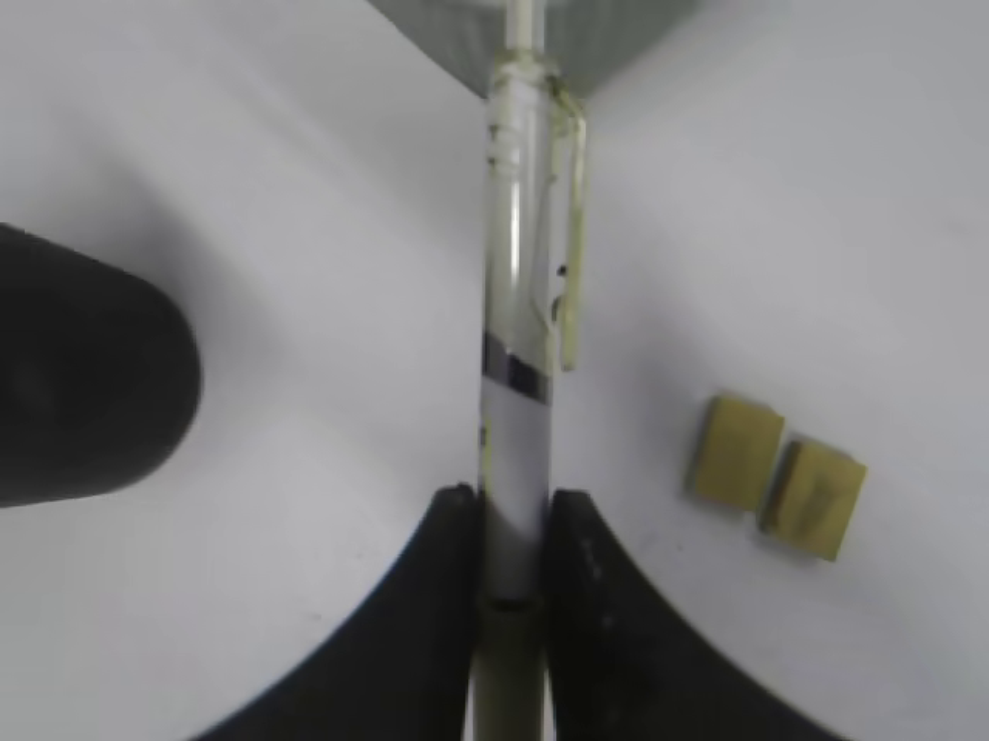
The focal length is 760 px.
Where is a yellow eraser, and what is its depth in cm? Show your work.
Location: (815, 493)
Edges: (796, 546), (832, 449)
Span in the image = √((832 − 796)² + (546 − 449)²) = 103 px
Physical span ≈ 3.2 cm
Distance = focal length × physical span / span in the image = 760 × 3.2 / 103 = 23.6 cm
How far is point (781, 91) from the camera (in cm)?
25.7
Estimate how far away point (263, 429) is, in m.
0.254
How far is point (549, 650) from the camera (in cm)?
11.1
